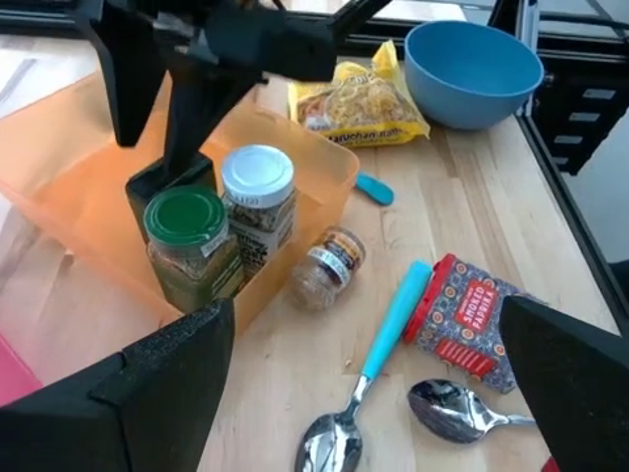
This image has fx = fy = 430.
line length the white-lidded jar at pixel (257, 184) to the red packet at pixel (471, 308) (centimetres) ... 16.7
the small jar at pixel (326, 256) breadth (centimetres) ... 3.8
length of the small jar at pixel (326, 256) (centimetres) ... 6.4
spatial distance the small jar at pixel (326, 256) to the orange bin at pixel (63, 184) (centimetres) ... 25.6
